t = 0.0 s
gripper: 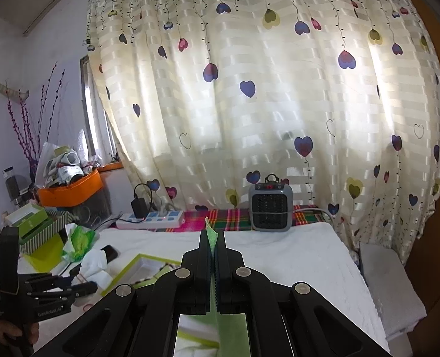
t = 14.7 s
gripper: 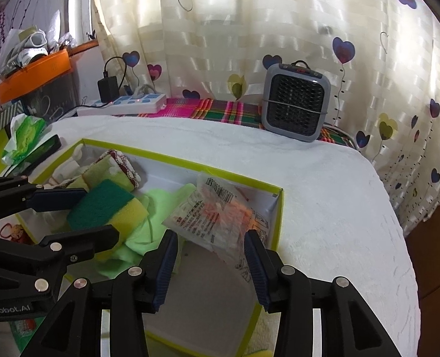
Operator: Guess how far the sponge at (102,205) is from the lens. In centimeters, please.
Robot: 12.6 centimeters.
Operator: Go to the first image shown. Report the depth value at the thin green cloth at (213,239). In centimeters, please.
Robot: 10.8 centimeters.
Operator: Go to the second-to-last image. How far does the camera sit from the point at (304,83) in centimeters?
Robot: 45.4 centimeters.
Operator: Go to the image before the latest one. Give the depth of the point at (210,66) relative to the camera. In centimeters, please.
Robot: 52.8 centimeters.
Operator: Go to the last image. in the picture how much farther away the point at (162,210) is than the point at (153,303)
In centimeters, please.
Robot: 10.1 centimeters.
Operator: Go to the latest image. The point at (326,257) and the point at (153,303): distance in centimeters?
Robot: 16.2 centimeters.
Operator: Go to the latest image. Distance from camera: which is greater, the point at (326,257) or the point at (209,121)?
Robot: The point at (209,121).
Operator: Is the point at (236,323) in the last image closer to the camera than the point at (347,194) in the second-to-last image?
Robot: Yes.
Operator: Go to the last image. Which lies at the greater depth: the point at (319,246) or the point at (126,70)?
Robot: The point at (126,70).
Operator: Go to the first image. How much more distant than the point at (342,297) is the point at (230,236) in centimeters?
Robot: 25.8 centimeters.
